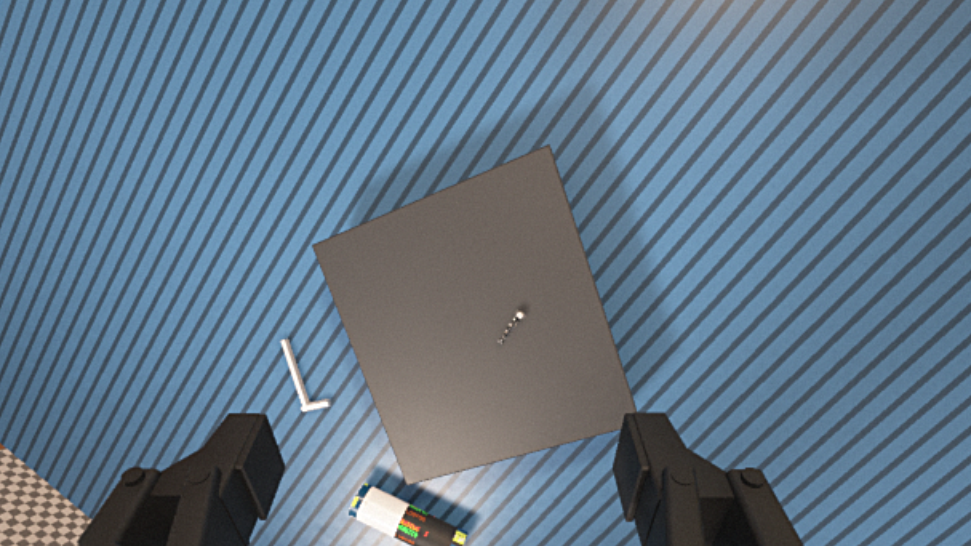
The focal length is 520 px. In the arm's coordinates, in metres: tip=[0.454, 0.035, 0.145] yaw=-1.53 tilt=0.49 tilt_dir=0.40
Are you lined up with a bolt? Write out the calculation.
Bolt: at (512, 325)
Going straight down, the gripper lands at: (505, 351)
Error right in the image ≈ 0.004 m
Error up in the image ≈ 0.013 m
Image right, in the arm's axes = (cos(yaw), sin(yaw)) = (cos(-1.53), sin(-1.53)) = (0.041, -0.999)
Image up, in the arm's axes = (-sin(yaw), cos(yaw)) = (0.999, 0.041)
Move = error right * image right + error up * image up = 0.004 * (0.041, -0.999) + 0.013 * (0.999, 0.041) = (0.013, -0.003) m
Goal = tip + move = (0.454, 0.035) + (0.013, -0.003) = (0.467, 0.032) m
Length of the move = sqrt(0.013^2 + (-0.003)^2) = 0.013 m
Lined up (within 0.02 m)? 0.013 < 0.02, so yes
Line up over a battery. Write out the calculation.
Battery: at (408, 524)
Going straight down, the gripper lands at: (505, 351)
Error right in the image ≈ -0.060 m
Error up in the image ≈ -0.110 m
Image right, in the arm's axes = (cos(yaw), sin(yaw)) = (cos(-1.53), sin(-1.53)) = (0.041, -0.999)
Image up, in the arm's axes = (-sin(yaw), cos(yaw)) = (0.999, 0.041)
Move = error right * image right + error up * image up = -0.060 * (0.041, -0.999) + (-0.110) * (0.999, 0.041) = (-0.112, 0.055) m
Goal = tip + move = (0.454, 0.035) + (-0.112, 0.055) = (0.342, 0.090) m
Length of the move = sqrt((-0.112)^2 + 0.055^2) = 0.125 m
Lined up already (within 0.02 m)? 0.125 >= 0.02, so no
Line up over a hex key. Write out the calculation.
Hex key: at (299, 383)
Going straight down, the gripper lands at: (505, 351)
Error right in the image ≈ -0.131 m
Error up in the image ≈ -0.032 m
Image right, in the arm's axes = (cos(yaw), sin(yaw)) = (cos(-1.53), sin(-1.53)) = (0.041, -0.999)
Image up, in the arm's axes = (-sin(yaw), cos(yaw)) = (0.999, 0.041)
Move = error right * image right + error up * image up = -0.131 * (0.041, -0.999) + (-0.032) * (0.999, 0.041) = (-0.037, 0.130) m
Goal = tip + move = (0.454, 0.035) + (-0.037, 0.130) = (0.417, 0.165) m
Length of the move = sqrt((-0.037)^2 + 0.130^2) = 0.135 m
Lined up already (within 0.02 m)? 0.135 >= 0.02, so no
